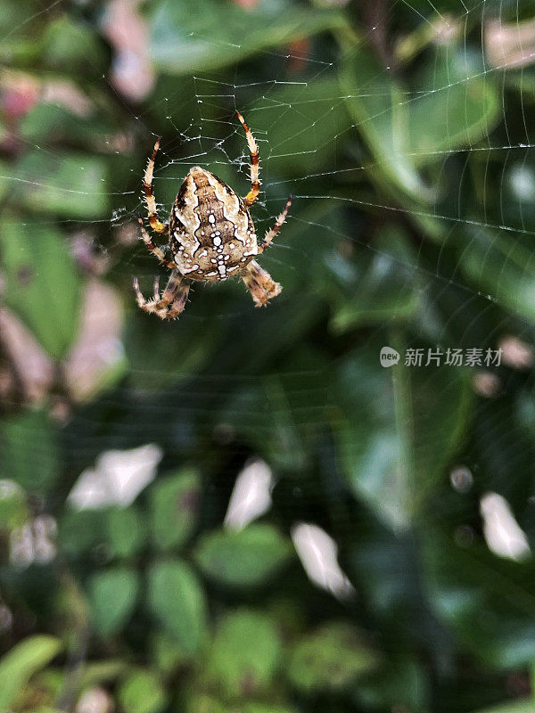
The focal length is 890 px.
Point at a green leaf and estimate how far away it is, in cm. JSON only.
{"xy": [399, 429], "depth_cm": 25.1}
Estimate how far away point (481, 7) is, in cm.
22.0
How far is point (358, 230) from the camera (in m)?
0.256
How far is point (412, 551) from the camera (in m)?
0.286
